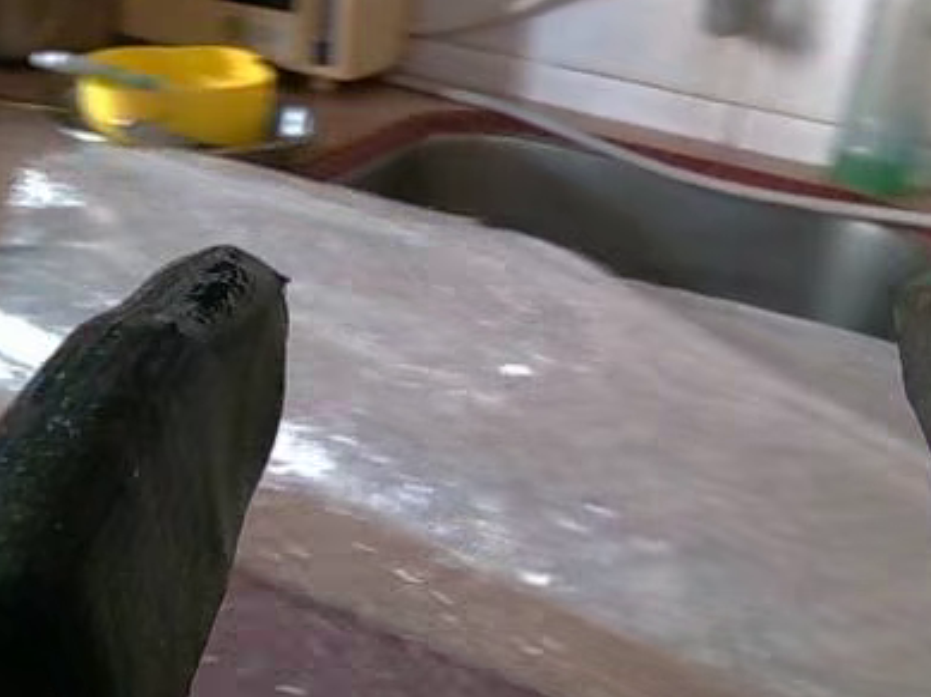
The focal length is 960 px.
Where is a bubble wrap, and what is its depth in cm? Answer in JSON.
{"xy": [652, 504], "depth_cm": 30.7}
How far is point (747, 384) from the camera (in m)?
0.356
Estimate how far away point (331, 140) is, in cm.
67.1
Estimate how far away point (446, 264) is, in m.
0.416
